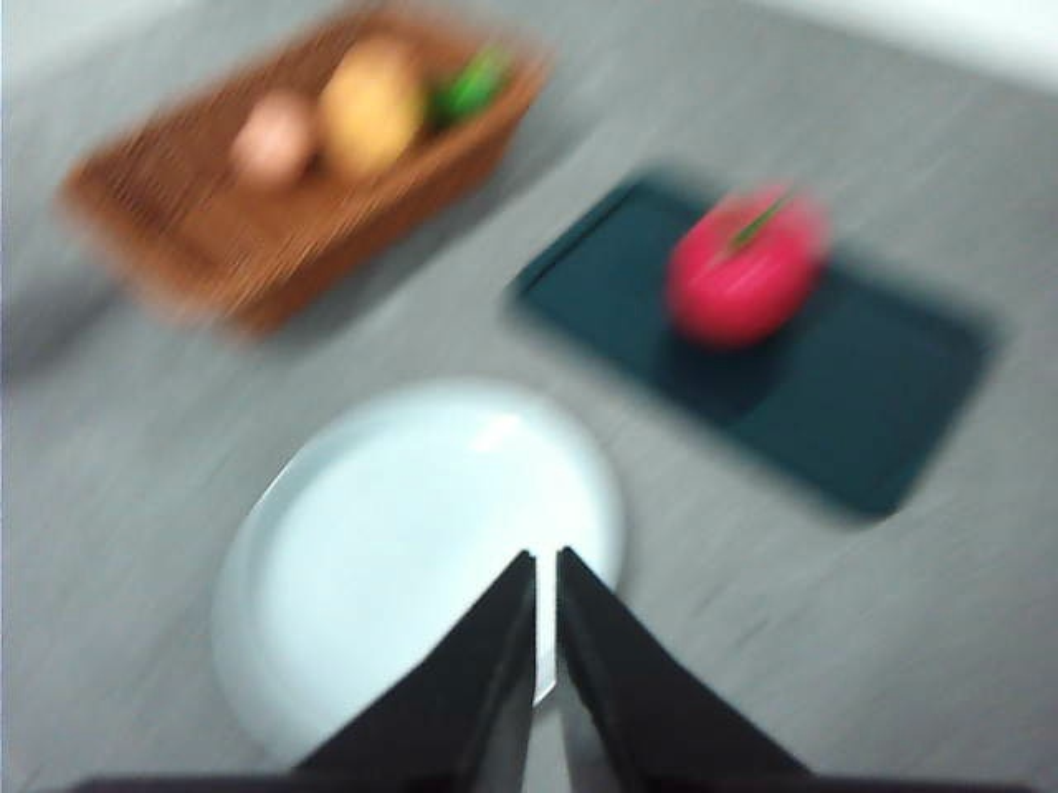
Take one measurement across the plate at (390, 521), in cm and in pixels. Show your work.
Actual size: about 21.0 cm
Edges: (214, 609), (620, 508)
Size in pixels = sqrt((620 - 214)^2 + (609 - 508)^2) = 418 px
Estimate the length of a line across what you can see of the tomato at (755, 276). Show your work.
Actual size: about 7.5 cm
Edges: (700, 220), (794, 315)
Size in pixels = sqrt((794 - 700)^2 + (315 - 220)^2) = 134 px
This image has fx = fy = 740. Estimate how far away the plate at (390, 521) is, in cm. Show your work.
Depth = focal length * actual size / size in pixels = 740 * 21.0 / 418 = 37.2 cm
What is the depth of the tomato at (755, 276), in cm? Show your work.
Depth = focal length * actual size / size in pixels = 740 * 7.5 / 134 = 41.4 cm
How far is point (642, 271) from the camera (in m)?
0.494
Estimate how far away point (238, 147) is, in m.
0.537
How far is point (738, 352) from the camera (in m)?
0.446
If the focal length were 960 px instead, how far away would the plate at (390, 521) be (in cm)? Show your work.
Depth = focal length * actual size / size in pixels = 960 * 21.0 / 418 = 48.2 cm
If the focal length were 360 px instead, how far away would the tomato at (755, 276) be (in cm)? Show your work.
Depth = focal length * actual size / size in pixels = 360 * 7.5 / 134 = 20.1 cm
